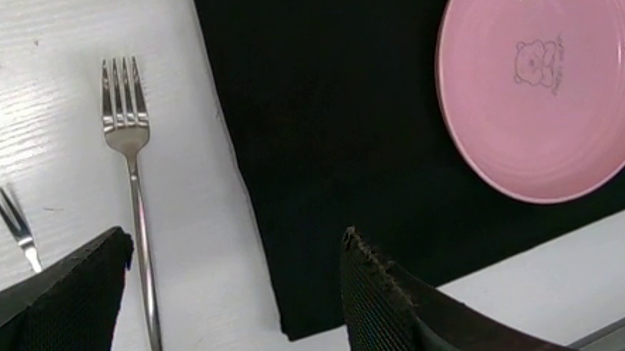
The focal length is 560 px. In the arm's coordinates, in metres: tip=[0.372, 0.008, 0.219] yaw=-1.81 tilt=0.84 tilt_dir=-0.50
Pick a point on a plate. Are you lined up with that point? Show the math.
Plate: at (549, 58)
Where the gripper would land, going straight down: (155, 176)
Offset right in the image ≈ 0.287 m
Offset up in the image ≈ 0.083 m
Image right, in the arm's axes = (cos(yaw), sin(yaw)) = (cos(-1.81), sin(-1.81)) = (-0.237, -0.972)
Image up, in the arm's axes = (-sin(yaw), cos(yaw)) = (0.972, -0.237)
Move = offset right × image right + offset up × image up = 0.287 × (-0.237, -0.972) + 0.083 × (0.972, -0.237) = (0.013, -0.299) m
Target = tip + move = (0.372, 0.008) + (0.013, -0.299) = (0.385, -0.291) m
Length of the move = √(0.013² + (-0.299)²) = 0.299 m
Lined up (within 0.02 m)? 0.299 ≥ 0.02, so no
